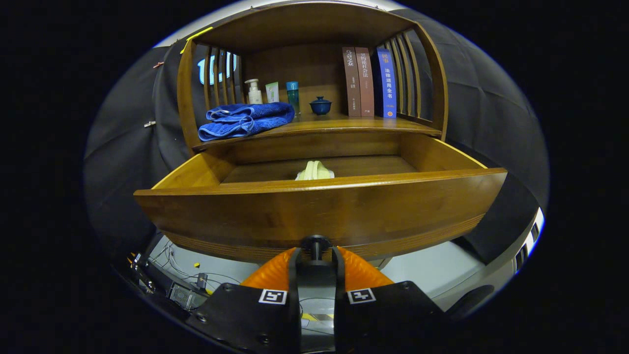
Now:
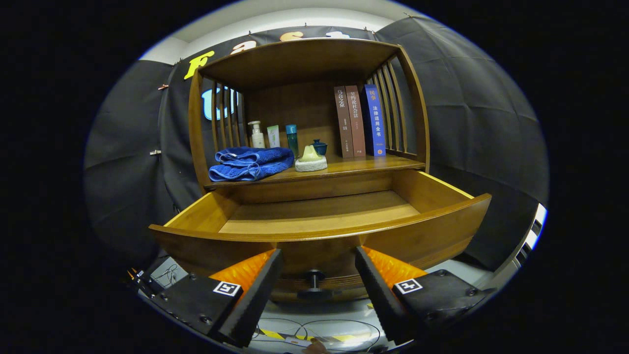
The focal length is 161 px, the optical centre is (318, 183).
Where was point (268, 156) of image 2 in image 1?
[264, 109]
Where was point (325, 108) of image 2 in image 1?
[331, 68]
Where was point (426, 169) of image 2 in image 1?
[442, 137]
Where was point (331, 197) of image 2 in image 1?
[333, 158]
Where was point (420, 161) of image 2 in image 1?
[435, 128]
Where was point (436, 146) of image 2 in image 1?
[445, 120]
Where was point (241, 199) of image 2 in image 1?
[235, 160]
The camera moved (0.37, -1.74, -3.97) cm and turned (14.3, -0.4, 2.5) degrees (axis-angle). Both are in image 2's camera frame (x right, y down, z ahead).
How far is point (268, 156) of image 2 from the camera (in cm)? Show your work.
Match in image 1: (264, 109)
Lens distortion: too large to triangulate
Depth by eye ≈ 34.9 cm
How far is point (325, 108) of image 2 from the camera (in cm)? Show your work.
Match in image 1: (331, 68)
Lens distortion: too large to triangulate
Depth by eye ≈ 57.9 cm
